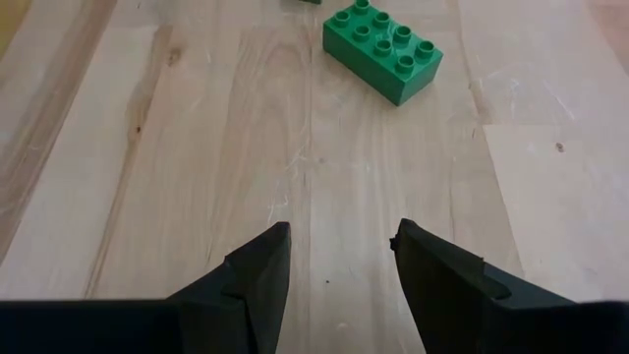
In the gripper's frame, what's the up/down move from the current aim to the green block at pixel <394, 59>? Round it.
up: 6 cm
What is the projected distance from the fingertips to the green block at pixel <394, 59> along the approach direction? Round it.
approximately 9 cm
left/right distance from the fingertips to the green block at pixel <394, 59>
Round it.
right: 3 cm
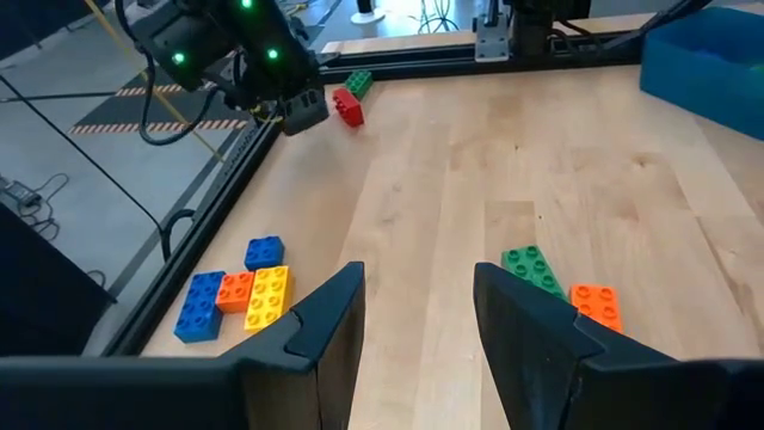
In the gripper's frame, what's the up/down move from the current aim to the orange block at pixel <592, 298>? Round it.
down: 10 cm
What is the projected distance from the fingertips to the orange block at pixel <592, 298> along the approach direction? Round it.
approximately 16 cm
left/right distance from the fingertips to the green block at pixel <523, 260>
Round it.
right: 11 cm
